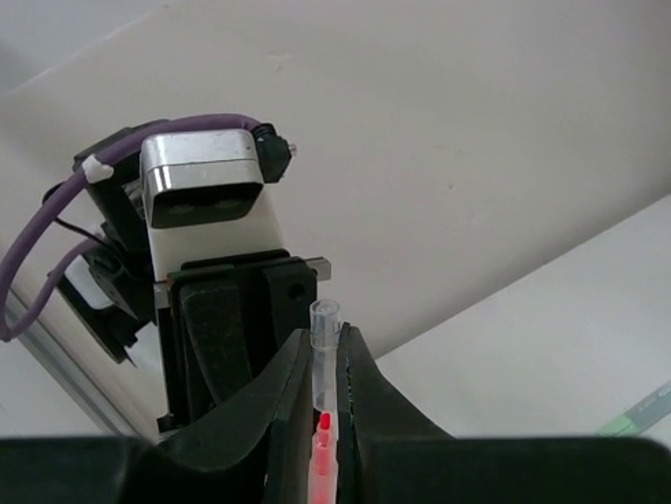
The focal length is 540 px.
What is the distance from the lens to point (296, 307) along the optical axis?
231 mm

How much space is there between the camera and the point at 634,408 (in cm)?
51.0

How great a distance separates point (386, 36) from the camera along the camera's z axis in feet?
2.294

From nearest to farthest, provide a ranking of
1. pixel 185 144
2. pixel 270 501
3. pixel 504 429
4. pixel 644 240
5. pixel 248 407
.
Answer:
1. pixel 270 501
2. pixel 248 407
3. pixel 185 144
4. pixel 504 429
5. pixel 644 240

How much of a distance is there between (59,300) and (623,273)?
0.742 meters

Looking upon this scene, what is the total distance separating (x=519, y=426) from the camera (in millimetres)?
569

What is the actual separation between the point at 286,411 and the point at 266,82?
0.655 metres

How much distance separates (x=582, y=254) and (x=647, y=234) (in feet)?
0.288

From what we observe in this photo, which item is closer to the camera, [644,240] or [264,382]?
[264,382]

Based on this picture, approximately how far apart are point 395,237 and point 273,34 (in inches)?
12.41

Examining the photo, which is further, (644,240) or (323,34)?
(644,240)

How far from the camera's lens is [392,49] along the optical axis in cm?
70.6

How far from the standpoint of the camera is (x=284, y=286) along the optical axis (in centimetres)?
22.9

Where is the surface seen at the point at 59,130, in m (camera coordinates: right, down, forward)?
(-0.336, -0.147, 0.666)

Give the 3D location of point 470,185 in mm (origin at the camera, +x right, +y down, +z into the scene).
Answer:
(194, -95, 779)

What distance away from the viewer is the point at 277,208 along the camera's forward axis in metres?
0.743

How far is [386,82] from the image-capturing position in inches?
28.23

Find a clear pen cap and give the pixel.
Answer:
(323,319)
